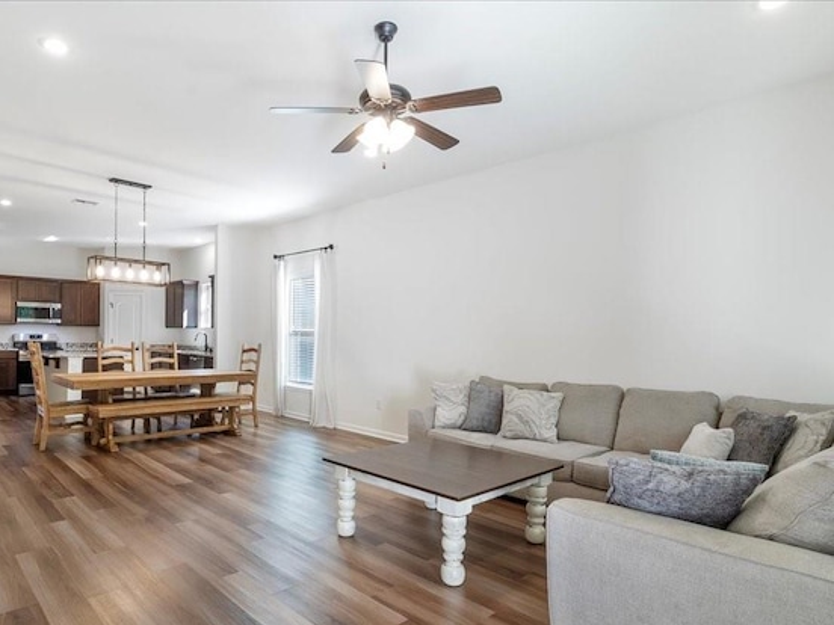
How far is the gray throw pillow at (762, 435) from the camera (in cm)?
282.2
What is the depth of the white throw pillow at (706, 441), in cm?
294.5
